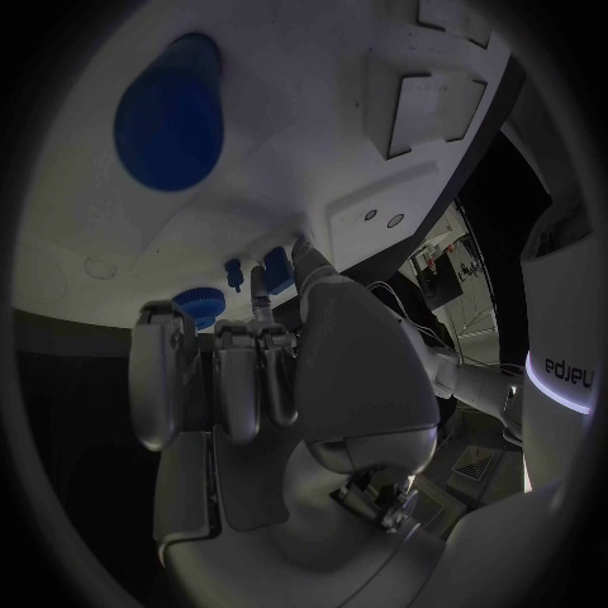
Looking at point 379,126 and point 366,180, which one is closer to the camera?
point 379,126

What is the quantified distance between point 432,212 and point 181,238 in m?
0.321

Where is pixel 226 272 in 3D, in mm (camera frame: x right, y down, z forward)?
(-67, -23, 144)

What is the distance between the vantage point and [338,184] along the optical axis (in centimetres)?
10.6

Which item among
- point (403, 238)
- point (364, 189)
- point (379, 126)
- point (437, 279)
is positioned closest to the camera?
point (379, 126)

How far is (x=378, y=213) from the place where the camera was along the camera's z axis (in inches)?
5.56

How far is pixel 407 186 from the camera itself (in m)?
0.119

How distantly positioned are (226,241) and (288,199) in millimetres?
49

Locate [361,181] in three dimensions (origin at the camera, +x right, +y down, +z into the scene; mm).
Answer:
(46, -74, 110)

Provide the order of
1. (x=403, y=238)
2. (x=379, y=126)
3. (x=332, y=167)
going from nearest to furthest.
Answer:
(x=379, y=126), (x=332, y=167), (x=403, y=238)

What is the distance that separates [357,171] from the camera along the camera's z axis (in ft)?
0.329

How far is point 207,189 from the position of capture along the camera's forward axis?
0.070 meters

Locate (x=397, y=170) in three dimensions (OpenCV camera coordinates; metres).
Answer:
(0.078, -0.086, 0.107)

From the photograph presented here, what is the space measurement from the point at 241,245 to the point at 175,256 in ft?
0.163

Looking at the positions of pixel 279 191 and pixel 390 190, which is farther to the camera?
pixel 390 190

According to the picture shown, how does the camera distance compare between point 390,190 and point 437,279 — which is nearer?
point 390,190

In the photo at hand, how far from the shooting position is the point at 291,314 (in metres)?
0.410

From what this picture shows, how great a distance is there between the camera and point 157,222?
0.061 metres

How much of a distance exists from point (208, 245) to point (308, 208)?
75 millimetres

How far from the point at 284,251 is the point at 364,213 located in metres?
0.076

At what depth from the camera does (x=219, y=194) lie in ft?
0.251

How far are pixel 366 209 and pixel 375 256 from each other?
17.1cm

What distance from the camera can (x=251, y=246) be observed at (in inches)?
4.92
